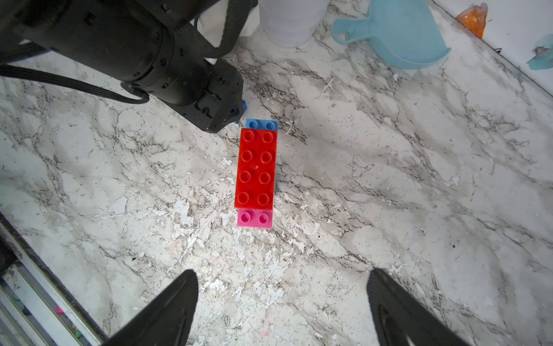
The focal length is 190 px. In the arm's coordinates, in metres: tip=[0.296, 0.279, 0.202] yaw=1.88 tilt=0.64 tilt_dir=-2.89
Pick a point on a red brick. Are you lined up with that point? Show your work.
Red brick: pixel (256, 167)
Spot straight below the gripper: (273, 233)
Error right in the picture: about -0.017 m
Error up in the picture: about 0.064 m
Picture right, in the arm's axes = (cos(yaw), sin(yaw)) = (cos(1.88), sin(1.88)) = (-0.304, 0.953)
Picture up, in the arm's axes = (-sin(yaw), cos(yaw)) = (-0.953, -0.304)
Move = error right * picture right + error up * picture up = -0.017 * (-0.304, 0.953) + 0.064 * (-0.953, -0.304) = (-0.056, -0.036) m
Goal = tip + move = (0.296, 0.279) + (-0.056, -0.036) = (0.240, 0.243) m
Distance to move = sqrt((-0.056)^2 + (-0.036)^2) = 0.067 m
Lined up (within 0.02 m)? 0.067 >= 0.02, so no
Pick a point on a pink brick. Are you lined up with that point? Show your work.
Pink brick: pixel (254, 218)
Spot straight below the gripper: (273, 233)
Error right in the picture: about -0.019 m
Error up in the picture: about 0.025 m
Picture right, in the arm's axes = (cos(yaw), sin(yaw)) = (cos(1.88), sin(1.88)) = (-0.304, 0.953)
Picture up, in the arm's axes = (-sin(yaw), cos(yaw)) = (-0.953, -0.304)
Move = error right * picture right + error up * picture up = -0.019 * (-0.304, 0.953) + 0.025 * (-0.953, -0.304) = (-0.018, -0.026) m
Goal = tip + move = (0.296, 0.279) + (-0.018, -0.026) = (0.278, 0.253) m
Distance to move = sqrt((-0.018)^2 + (-0.026)^2) = 0.032 m
Lined up (within 0.02 m)? 0.032 >= 0.02, so no
